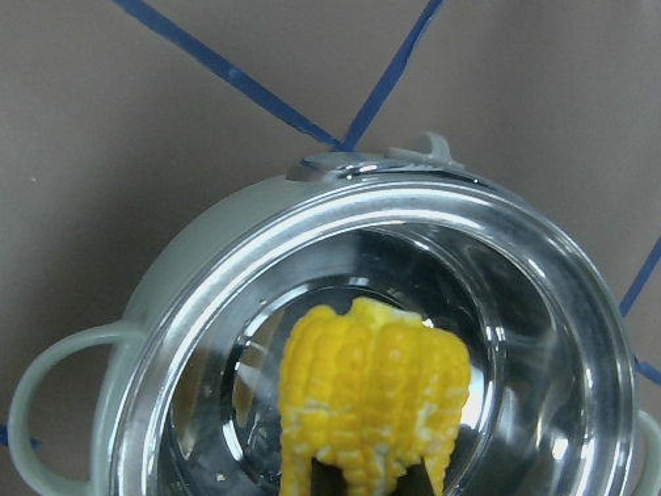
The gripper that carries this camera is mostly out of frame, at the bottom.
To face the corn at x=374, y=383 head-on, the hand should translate 0.1 inches right and 1.3 inches up.
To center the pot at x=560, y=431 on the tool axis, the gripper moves 4.4 inches right and 1.5 inches down.
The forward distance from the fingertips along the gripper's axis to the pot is 5.9 inches.
